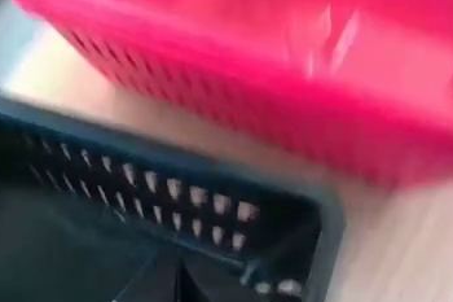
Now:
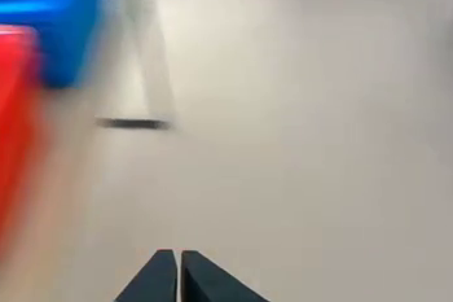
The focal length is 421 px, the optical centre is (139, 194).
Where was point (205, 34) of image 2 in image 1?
out of view
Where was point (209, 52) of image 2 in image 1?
out of view
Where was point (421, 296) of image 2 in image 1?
out of view
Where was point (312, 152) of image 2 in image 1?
out of view
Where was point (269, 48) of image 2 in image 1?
out of view
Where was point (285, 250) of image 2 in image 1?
out of view
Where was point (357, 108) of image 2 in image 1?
out of view
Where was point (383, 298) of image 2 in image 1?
out of view
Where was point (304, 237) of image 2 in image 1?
out of view
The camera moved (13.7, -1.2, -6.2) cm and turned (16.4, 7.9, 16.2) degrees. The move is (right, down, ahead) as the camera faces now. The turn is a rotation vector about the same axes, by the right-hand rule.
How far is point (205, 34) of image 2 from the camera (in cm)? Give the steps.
Same point in image 1: out of view, so can't triangulate
Depth ~ 51.5 cm
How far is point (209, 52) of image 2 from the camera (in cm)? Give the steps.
Same point in image 1: out of view, so can't triangulate
Depth ~ 49.7 cm
